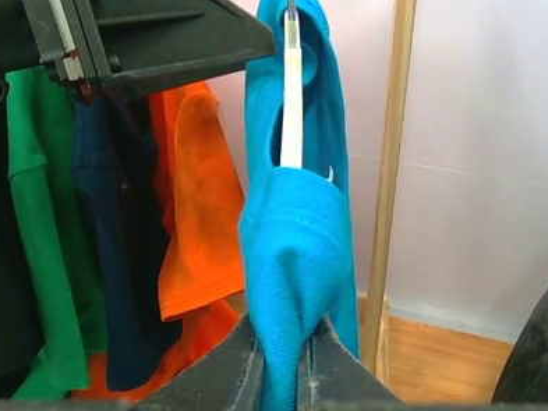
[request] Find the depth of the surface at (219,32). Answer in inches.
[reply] About 9.7in.
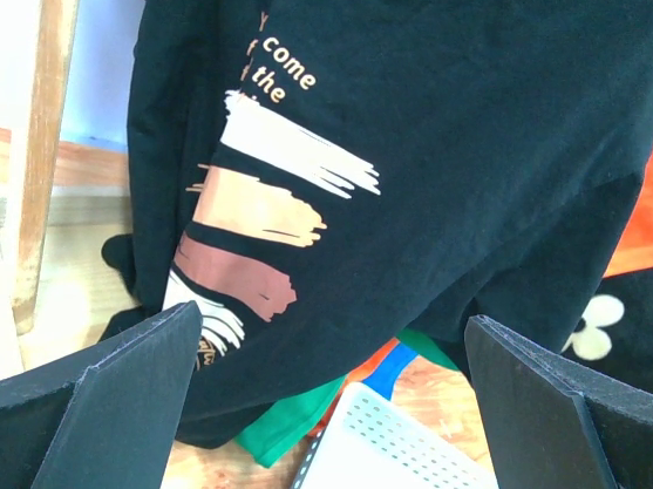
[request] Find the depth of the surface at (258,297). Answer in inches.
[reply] About 13.3in.
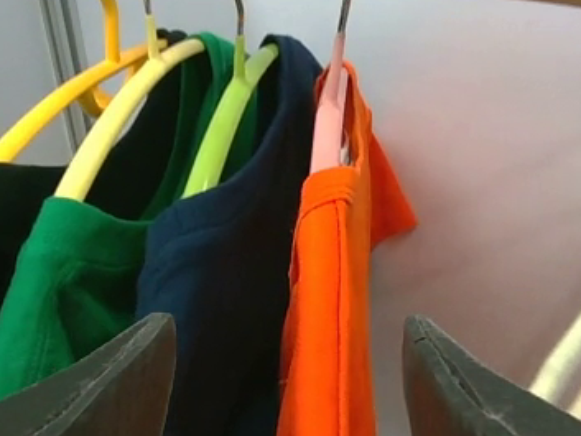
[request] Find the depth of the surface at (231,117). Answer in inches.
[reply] About 10.7in.
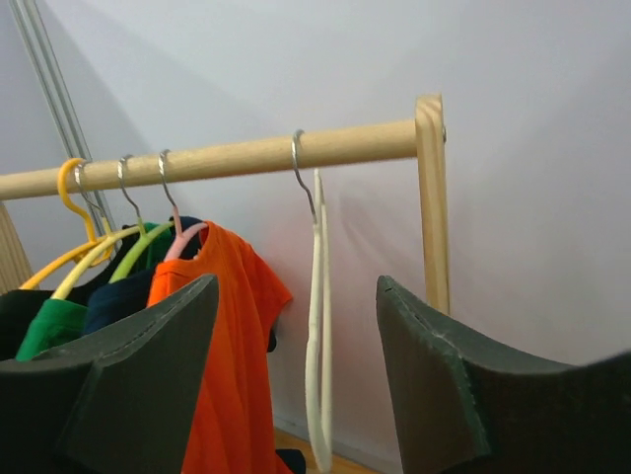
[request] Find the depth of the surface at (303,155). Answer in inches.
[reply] About 11.4in.
